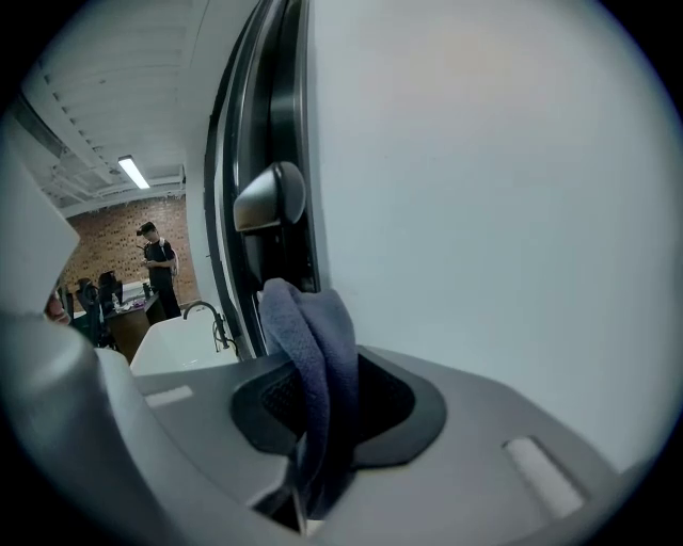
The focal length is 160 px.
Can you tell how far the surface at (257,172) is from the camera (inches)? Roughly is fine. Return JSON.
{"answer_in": 6}
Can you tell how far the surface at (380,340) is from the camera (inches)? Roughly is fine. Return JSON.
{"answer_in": 5}
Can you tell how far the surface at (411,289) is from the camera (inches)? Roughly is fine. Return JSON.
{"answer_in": 4}
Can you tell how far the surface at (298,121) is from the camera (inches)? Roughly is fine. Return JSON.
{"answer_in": 5}
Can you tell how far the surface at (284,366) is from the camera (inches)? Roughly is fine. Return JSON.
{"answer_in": 3}
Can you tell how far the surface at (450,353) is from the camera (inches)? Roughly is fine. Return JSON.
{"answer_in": 3}
